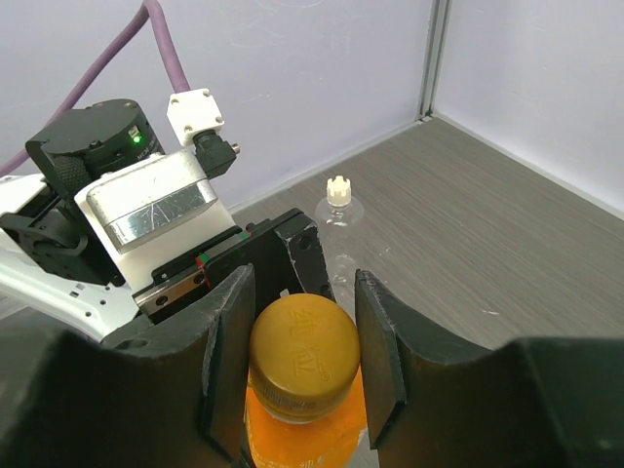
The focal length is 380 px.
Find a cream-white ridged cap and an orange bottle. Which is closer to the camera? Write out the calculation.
Cream-white ridged cap: pixel (338, 187), depth ≈ 49.0 cm
Orange bottle: pixel (306, 413), depth ≈ 11.5 cm
Depths: 11.5 < 49.0
Closer: orange bottle
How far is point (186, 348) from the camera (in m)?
0.070
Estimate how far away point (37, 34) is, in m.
0.476
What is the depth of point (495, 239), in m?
0.652
